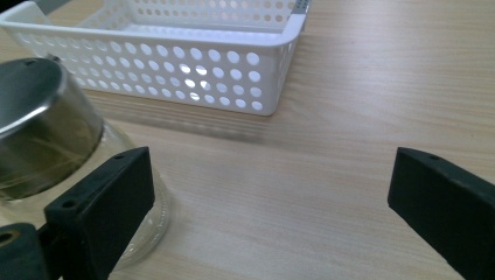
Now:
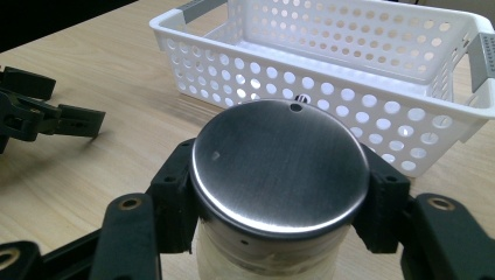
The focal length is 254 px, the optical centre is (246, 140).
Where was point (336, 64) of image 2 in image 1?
[219, 30]
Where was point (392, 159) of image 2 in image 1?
[244, 103]
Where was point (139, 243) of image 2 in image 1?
on the gripper
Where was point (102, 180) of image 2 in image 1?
out of view
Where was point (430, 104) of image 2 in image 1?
[232, 45]
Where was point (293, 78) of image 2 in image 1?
[135, 48]
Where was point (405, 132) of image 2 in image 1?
[237, 75]
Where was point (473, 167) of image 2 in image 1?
[322, 96]
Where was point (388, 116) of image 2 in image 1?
[217, 64]
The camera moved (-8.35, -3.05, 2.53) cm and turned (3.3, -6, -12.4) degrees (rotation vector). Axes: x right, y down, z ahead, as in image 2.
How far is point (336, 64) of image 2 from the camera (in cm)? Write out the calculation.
Same point in image 1: (219, 30)
Lens distortion: small
Corrected for the turn = (219, 30) rotated by (-3.3, 6, 12.4) degrees = (268, 47)
Parallax in x = 268 - 336 = -68 px
Pixels from centre = 268 - 246 = 22 px
Depth = (focal length * move right - pixels from centre * move ahead) / parallax = (254 * (-8.35) - 22 * 2.53) / (-68) = (-2120.9 - 55.66) / (-68) = -2176.56 / (-68) = 32.0 cm
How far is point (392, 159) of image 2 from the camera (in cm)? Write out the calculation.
Same point in image 1: (244, 103)
Lens distortion: small
Corrected for the turn = (244, 103) rotated by (-3.3, 6, 12.4) degrees = (277, 121)
Parallax in x = 277 - 392 = -115 px
Pixels from centre = 277 - 246 = 31 px
Depth = (focal length * move right - pixels from centre * move ahead) / parallax = (254 * (-8.35) - 31 * 2.53) / (-115) = (-2120.9 - 78.43) / (-115) = -2199.33 / (-115) = 19.1 cm
